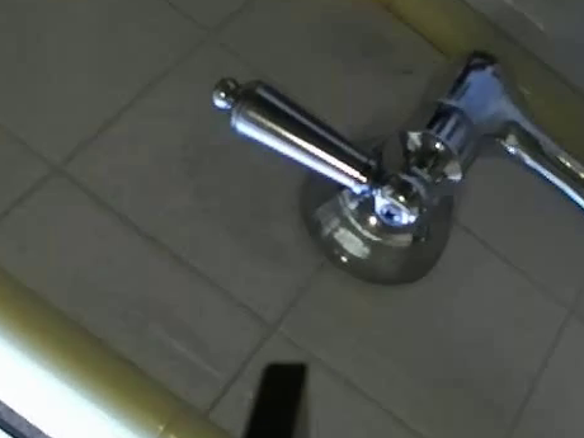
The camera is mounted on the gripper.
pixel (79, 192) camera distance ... 39.0 centimetres
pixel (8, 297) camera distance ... 35.8 centimetres
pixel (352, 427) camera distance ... 37.0 centimetres
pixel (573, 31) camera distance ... 51.8 centimetres
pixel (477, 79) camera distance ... 34.8 centimetres
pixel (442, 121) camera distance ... 33.0 centimetres
